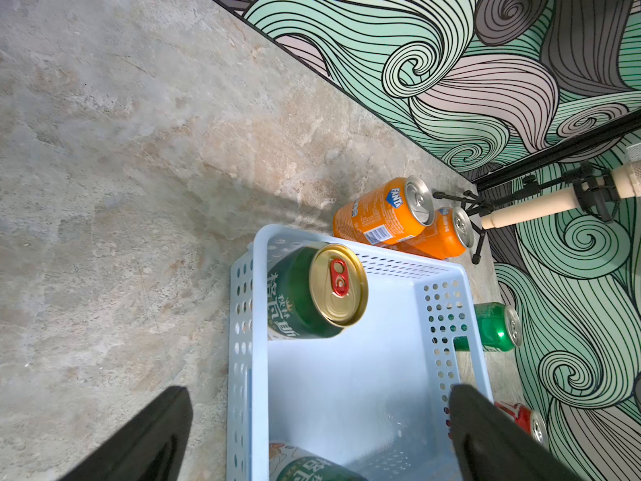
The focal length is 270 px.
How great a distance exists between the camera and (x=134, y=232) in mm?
217

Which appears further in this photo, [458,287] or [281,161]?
[458,287]

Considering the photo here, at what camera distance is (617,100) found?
0.580 metres

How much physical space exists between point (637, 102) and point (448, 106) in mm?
411

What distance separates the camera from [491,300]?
0.675 m

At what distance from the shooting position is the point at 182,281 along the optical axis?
0.231 m

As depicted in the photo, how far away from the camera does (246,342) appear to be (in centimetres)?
20.6

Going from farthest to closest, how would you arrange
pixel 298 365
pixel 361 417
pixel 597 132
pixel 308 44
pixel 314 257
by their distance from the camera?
pixel 597 132 → pixel 308 44 → pixel 361 417 → pixel 298 365 → pixel 314 257

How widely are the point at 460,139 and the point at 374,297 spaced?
502 millimetres

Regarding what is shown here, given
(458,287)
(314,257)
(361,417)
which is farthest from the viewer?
(458,287)

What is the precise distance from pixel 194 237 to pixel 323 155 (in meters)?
0.221

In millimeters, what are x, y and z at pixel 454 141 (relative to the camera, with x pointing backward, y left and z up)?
(-672, -331, 229)

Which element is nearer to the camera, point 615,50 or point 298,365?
point 298,365

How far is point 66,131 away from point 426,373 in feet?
1.609

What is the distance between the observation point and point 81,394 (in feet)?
0.571

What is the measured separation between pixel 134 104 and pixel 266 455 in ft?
0.929

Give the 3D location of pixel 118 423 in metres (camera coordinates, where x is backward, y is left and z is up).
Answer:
(-0.181, 0.138, -0.117)

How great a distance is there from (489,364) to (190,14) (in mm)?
764

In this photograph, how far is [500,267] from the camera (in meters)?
0.779

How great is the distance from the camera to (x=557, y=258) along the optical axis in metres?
0.691

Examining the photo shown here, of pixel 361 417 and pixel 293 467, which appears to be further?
pixel 361 417

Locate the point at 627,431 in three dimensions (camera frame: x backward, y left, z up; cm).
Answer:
(-56.7, -65.1, -37.8)

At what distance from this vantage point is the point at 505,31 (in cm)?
44.0
